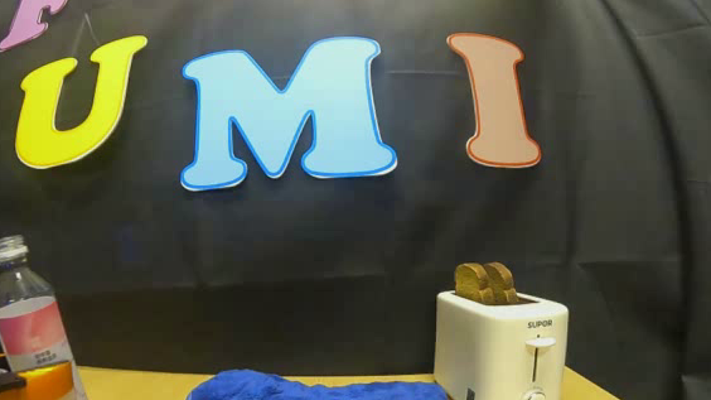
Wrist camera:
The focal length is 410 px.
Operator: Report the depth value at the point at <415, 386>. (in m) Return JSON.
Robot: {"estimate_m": 0.472}
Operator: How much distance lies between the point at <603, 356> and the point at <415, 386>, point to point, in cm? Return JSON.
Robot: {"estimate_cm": 38.7}
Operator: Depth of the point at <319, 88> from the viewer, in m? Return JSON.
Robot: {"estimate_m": 0.681}
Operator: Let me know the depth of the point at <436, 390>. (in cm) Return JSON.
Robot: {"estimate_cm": 46.4}
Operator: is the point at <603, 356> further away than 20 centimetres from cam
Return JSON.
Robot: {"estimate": true}
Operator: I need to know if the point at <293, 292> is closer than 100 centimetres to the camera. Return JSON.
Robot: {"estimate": true}
